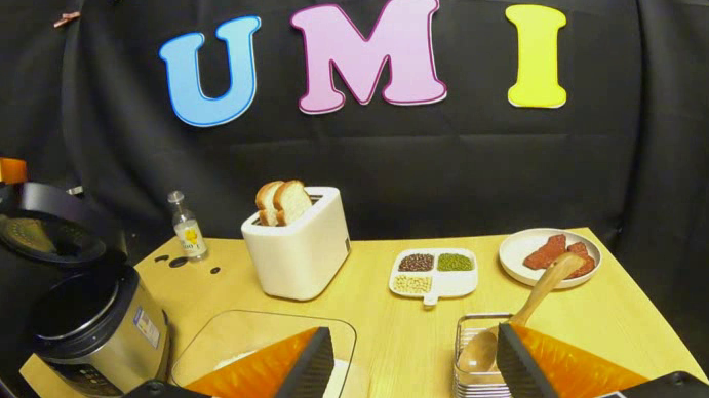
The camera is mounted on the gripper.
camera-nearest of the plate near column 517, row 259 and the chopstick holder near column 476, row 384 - the chopstick holder
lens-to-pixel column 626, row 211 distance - 78.2 cm
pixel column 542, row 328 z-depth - 40.1 cm
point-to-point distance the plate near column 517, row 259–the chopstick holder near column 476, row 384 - 37.6 cm
